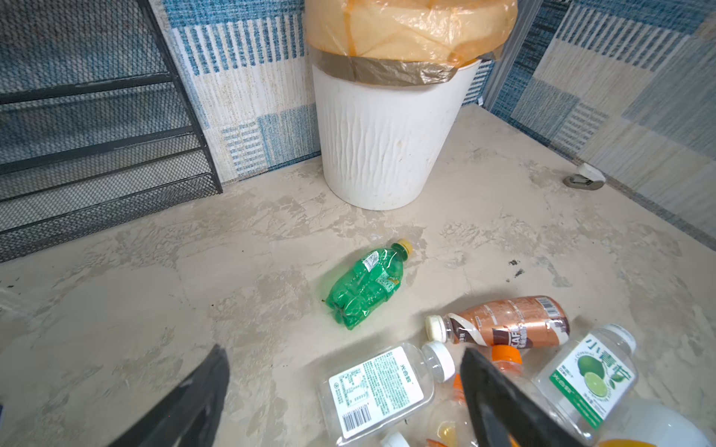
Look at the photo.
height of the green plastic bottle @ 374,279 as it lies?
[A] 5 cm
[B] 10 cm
A
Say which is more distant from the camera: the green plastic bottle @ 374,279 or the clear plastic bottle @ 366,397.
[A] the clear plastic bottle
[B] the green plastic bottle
B
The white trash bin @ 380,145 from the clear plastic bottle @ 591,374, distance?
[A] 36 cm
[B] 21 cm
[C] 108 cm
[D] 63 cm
A
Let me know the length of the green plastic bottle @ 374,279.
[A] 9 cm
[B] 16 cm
B
